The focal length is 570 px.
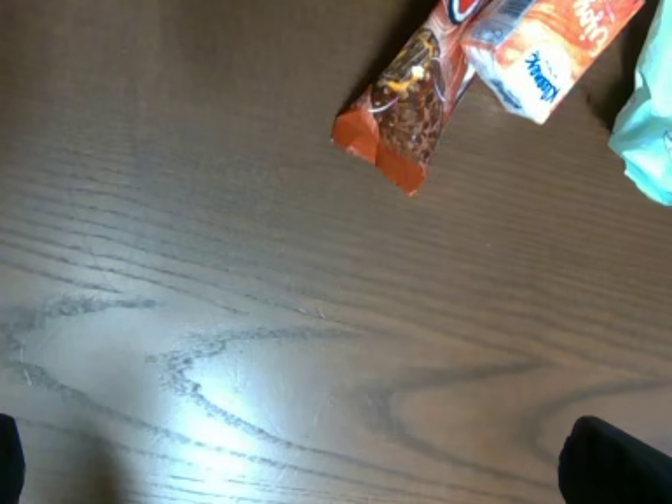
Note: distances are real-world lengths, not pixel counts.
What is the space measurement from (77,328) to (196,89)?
0.131 meters

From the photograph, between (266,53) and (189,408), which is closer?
(266,53)

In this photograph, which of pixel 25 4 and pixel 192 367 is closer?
pixel 25 4

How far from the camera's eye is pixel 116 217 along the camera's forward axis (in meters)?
0.262

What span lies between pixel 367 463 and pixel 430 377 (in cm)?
6.2

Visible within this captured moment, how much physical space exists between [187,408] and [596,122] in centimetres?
26.3

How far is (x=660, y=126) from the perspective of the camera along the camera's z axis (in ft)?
0.884

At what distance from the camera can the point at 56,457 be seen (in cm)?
28.6

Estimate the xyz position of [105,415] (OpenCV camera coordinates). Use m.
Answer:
(-0.121, 0.086, 0.286)

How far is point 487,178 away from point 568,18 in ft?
0.281

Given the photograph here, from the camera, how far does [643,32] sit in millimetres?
300

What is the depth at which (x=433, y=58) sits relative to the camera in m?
0.244

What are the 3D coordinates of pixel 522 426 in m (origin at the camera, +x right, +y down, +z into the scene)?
(0.110, 0.104, 0.347)

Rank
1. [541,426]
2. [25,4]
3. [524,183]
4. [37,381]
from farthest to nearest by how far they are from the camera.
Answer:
1. [541,426]
2. [524,183]
3. [37,381]
4. [25,4]

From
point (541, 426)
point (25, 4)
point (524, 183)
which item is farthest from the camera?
point (541, 426)

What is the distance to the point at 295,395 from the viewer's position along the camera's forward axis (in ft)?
1.011

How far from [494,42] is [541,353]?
182 mm

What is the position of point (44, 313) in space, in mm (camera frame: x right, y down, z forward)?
(-143, 30, 266)

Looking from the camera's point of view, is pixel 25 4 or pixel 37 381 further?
pixel 37 381

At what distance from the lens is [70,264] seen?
0.263m

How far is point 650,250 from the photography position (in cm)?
33.5

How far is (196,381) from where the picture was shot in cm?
29.3

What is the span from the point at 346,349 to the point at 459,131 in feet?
0.420
